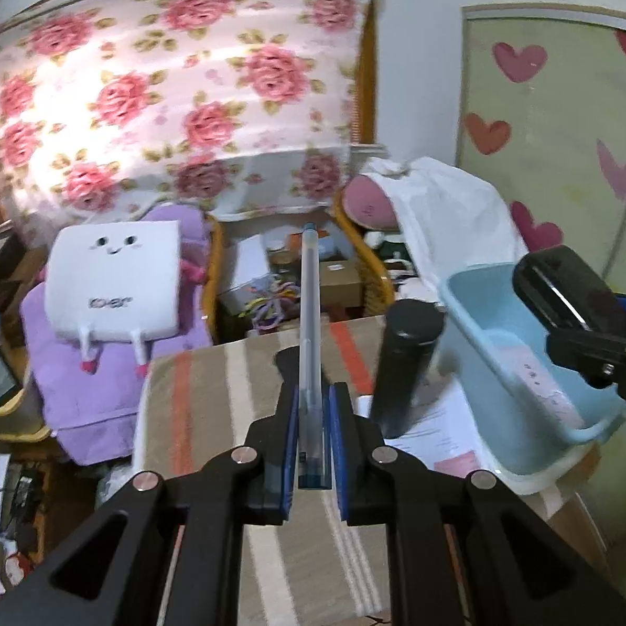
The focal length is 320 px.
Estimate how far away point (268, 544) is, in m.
0.308
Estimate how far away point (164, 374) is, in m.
0.518
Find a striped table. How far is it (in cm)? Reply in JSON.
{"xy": [212, 417], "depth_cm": 45.7}
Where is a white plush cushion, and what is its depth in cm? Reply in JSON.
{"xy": [111, 285], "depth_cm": 64.6}
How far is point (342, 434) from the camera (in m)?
0.087
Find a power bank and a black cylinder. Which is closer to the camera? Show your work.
Power bank: at (568, 296), depth ≈ 11.4 cm
Black cylinder: at (406, 364), depth ≈ 33.0 cm
Depths: 11.4 < 33.0
Answer: power bank
